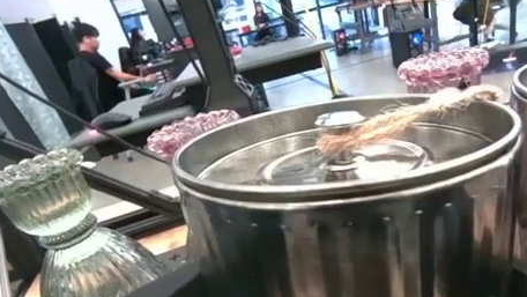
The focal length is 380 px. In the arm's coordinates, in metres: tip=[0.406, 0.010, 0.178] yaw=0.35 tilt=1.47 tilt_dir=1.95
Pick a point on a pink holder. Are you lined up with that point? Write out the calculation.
Pink holder: at (436, 71)
Spot straight below the gripper: (355, 267)
Gap right in the picture ≈ 0.048 m
Gap up in the picture ≈ 0.081 m
Picture right, in the arm's axes = (cos(yaw), sin(yaw)) = (cos(0.35), sin(0.35)) = (0.939, 0.343)
Picture up, in the arm's axes = (-sin(yaw), cos(yaw)) = (-0.343, 0.939)
Move = gap right × picture right + gap up × picture up = 0.048 × (0.939, 0.343) + 0.081 × (-0.343, 0.939) = (0.017, 0.093) m
Goal = tip + move = (0.406, 0.010) + (0.017, 0.093) = (0.423, 0.103) m
Distance to move = √(0.017² + 0.093²) = 0.095 m
Lined up (within 0.02 m)? 0.095 ≥ 0.02, so no
